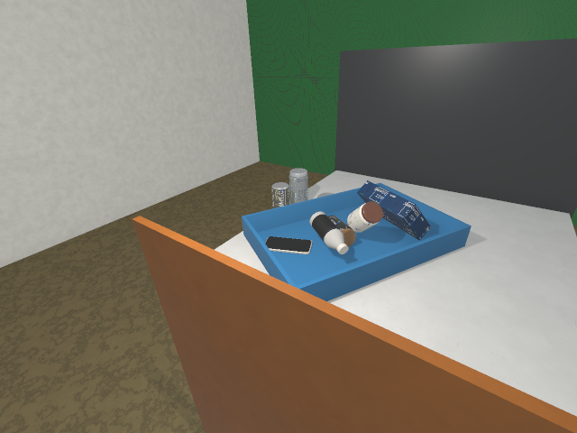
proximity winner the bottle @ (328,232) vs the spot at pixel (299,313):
The spot at pixel (299,313)
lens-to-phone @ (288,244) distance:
91 cm
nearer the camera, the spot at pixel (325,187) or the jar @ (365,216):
The jar @ (365,216)
